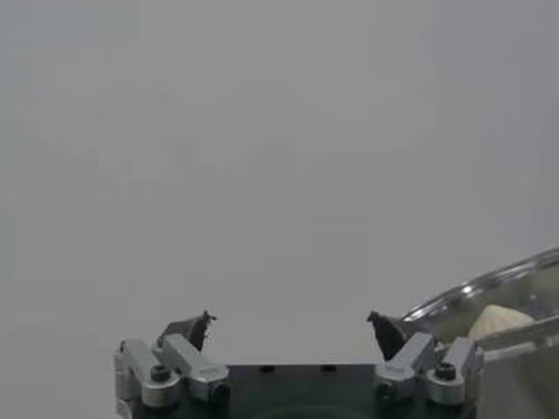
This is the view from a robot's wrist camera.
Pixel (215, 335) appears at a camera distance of 67 cm.
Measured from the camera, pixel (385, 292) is 73 cm away.
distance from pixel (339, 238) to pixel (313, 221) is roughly 5 cm
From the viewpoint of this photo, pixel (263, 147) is 75 cm away.
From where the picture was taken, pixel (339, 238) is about 74 cm away.
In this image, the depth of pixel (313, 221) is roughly 74 cm.
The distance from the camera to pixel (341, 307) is 71 cm.
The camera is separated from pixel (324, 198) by 75 cm.
